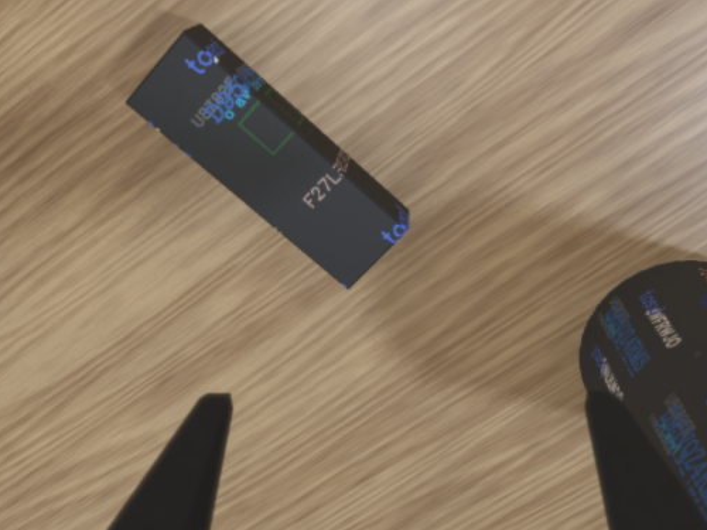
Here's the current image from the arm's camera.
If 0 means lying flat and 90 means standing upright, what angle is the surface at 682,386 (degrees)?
90 deg
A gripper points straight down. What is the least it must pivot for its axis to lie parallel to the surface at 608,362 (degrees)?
0 deg
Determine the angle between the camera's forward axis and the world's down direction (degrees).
23 deg
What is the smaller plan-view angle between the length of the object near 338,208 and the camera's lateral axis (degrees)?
42 deg
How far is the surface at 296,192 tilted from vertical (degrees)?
90 deg
